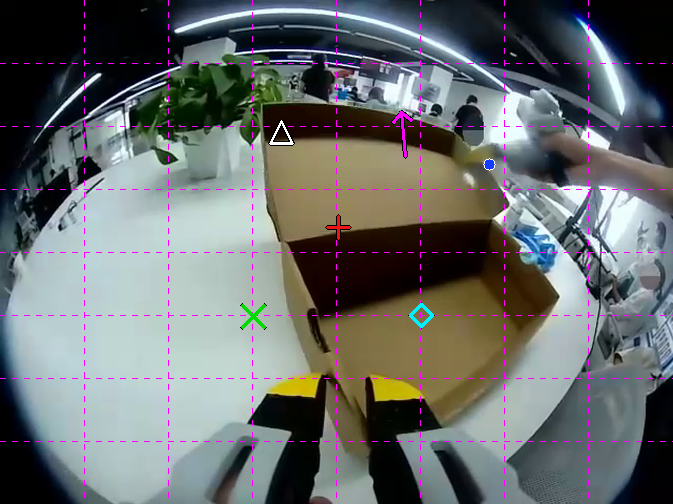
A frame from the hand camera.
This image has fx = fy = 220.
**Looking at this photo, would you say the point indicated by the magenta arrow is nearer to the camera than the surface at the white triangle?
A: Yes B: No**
B

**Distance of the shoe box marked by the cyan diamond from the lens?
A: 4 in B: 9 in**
B

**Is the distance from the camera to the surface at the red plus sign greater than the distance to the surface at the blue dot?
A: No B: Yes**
A

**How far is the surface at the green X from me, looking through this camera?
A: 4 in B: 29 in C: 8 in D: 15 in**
C

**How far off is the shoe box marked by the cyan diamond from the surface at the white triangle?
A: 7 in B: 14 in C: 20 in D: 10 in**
D

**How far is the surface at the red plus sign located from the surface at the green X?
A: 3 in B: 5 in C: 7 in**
B

